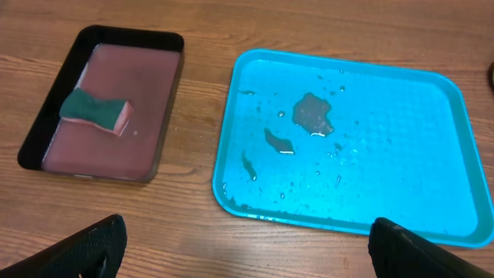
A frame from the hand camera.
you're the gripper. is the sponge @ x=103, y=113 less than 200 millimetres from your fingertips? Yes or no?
no
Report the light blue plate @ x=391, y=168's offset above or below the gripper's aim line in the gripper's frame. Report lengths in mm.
The TCP, moving up or down in the end effector's frame to center on the light blue plate @ x=391, y=168, needs to go 143 millimetres down.
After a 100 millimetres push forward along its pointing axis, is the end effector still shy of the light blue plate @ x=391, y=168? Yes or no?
yes
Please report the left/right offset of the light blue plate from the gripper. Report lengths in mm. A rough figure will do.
Roughly 228 millimetres to the right for the light blue plate.
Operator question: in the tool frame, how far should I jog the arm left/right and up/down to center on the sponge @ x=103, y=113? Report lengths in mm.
The alignment correction needed for the sponge @ x=103, y=113 in the gripper frame is 217 millimetres to the left and 58 millimetres down.
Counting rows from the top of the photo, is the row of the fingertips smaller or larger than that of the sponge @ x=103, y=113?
The row number is larger for the fingertips.
